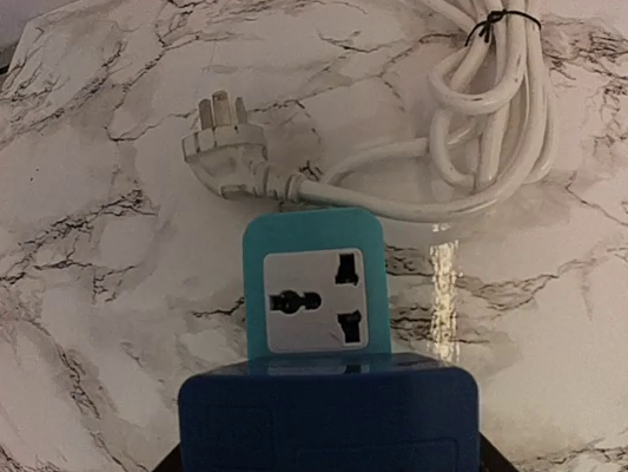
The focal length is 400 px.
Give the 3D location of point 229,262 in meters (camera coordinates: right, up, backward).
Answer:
(-0.037, -0.012, -0.173)

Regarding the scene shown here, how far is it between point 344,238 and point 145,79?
0.504 ft

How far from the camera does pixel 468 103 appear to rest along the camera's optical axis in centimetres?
14.6

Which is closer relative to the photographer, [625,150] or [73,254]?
[625,150]

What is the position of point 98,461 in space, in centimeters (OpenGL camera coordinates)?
(-11.7, -12.0, -16.9)

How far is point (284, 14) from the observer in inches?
7.53

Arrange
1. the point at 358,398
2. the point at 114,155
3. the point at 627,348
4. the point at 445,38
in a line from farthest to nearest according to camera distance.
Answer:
the point at 114,155 → the point at 445,38 → the point at 627,348 → the point at 358,398

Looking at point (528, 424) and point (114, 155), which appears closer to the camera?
point (528, 424)

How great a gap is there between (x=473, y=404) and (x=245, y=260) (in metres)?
0.091

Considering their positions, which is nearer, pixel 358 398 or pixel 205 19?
pixel 358 398

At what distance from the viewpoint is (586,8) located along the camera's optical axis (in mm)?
163

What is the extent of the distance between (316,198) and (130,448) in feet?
0.505

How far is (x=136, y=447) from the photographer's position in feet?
0.546

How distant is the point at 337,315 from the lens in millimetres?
127

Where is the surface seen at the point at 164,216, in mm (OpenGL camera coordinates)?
(-72, 9, -182)

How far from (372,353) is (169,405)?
10.7 cm

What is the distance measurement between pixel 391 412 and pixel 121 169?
183 millimetres

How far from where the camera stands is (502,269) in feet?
0.499

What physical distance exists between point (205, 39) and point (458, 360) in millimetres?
204

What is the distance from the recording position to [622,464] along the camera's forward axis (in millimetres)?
125

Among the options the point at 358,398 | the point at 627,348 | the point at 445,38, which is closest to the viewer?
the point at 358,398

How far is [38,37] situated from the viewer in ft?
0.760

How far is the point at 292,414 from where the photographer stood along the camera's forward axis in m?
0.067
